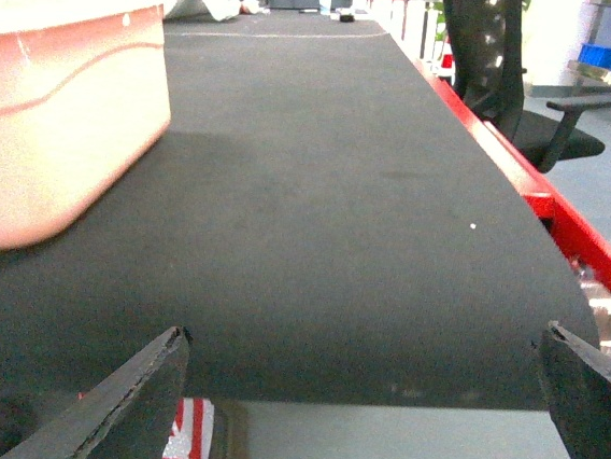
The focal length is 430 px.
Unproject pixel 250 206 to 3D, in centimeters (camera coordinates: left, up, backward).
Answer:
(4.6, 1.9, -36.1)

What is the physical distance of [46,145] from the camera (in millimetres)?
278

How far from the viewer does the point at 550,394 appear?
3.61 inches

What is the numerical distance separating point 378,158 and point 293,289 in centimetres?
23.3

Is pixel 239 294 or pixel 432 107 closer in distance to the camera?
pixel 239 294

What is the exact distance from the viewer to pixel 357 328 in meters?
0.250

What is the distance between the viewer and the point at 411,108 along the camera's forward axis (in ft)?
2.119

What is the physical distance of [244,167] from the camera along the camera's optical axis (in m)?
0.435

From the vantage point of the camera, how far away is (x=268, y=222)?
0.340 m

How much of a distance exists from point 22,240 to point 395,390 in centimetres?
26.0

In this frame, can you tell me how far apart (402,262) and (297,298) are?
0.259 feet

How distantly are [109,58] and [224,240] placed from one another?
16.9 centimetres

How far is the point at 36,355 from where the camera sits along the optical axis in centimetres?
25.8

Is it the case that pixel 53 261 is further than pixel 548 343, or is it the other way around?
pixel 53 261

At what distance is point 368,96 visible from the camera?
716 millimetres

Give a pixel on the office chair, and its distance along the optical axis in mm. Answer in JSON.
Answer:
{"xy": [501, 66], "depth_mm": 1498}

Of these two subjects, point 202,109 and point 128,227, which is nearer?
point 128,227

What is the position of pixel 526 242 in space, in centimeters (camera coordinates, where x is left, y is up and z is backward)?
(-16.2, -1.0, -30.9)
